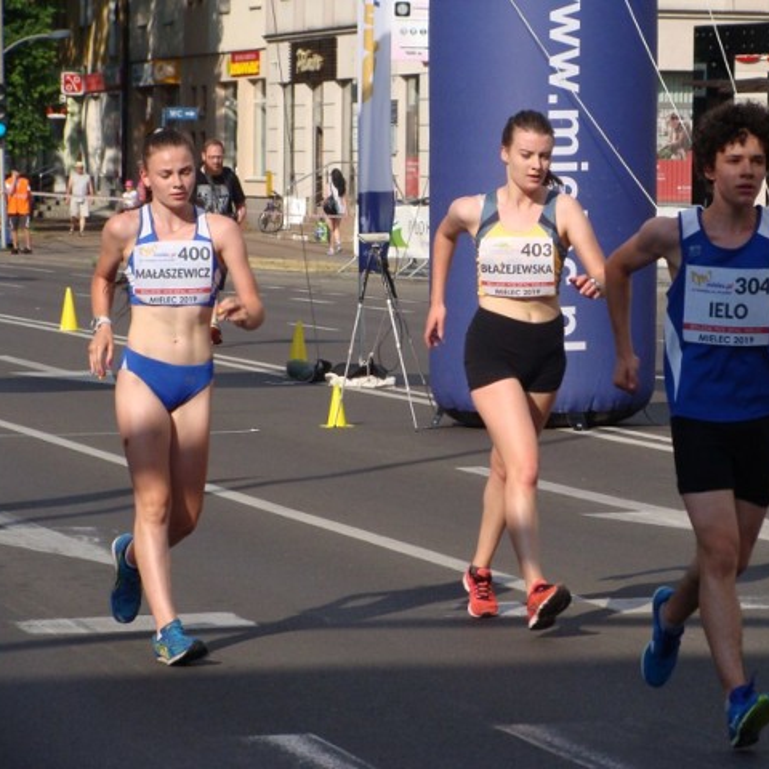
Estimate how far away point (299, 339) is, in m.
20.34
